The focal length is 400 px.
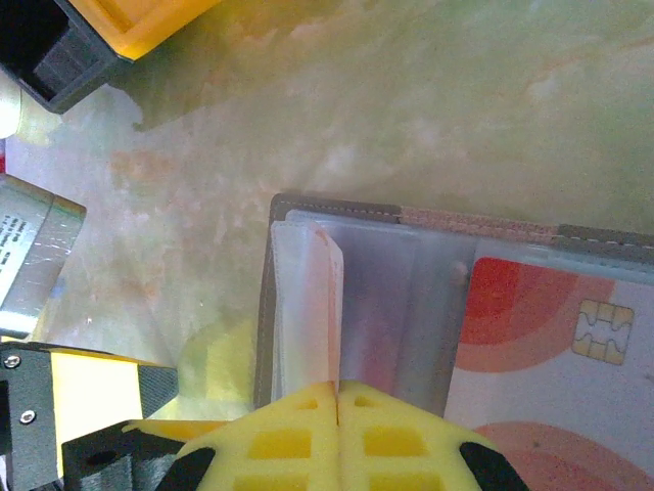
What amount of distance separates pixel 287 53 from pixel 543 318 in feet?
0.426

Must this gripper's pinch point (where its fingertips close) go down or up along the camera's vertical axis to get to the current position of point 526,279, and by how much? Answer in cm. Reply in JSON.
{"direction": "up", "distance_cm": 2.9}

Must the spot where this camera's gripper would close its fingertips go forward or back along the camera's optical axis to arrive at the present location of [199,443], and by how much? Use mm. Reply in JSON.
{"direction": "back", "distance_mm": 27}

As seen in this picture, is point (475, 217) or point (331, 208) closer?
point (475, 217)

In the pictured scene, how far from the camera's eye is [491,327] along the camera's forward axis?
9.5cm

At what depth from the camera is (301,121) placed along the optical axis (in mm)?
150

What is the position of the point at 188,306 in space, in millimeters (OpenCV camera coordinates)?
(-73, 31, 205)

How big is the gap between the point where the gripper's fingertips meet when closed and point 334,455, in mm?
32

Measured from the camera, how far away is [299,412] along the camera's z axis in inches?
2.95

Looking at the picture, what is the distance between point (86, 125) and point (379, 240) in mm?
289

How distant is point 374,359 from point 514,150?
70 millimetres

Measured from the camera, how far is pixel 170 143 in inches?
8.53

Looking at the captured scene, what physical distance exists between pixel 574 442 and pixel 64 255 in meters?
0.143

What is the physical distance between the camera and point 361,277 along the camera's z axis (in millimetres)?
125

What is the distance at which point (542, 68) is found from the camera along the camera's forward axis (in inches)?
3.77

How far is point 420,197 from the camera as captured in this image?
118mm

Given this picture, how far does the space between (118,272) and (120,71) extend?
0.130 m

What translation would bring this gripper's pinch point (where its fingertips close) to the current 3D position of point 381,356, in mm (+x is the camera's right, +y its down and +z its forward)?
(14, -4, 25)

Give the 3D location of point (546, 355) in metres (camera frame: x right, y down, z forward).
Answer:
(0.048, 0.024, 0.087)

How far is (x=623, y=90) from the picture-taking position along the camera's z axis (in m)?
0.085

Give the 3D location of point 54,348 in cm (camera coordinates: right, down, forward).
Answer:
(-13.0, 4.8, 18.6)

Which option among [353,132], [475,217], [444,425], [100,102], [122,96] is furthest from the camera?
[100,102]

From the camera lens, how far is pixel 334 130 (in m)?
0.139

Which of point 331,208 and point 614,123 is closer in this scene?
point 614,123

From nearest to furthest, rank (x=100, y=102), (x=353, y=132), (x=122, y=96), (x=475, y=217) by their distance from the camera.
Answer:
(x=475, y=217) < (x=353, y=132) < (x=122, y=96) < (x=100, y=102)

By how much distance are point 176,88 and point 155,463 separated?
0.610ft

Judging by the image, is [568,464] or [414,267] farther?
[414,267]
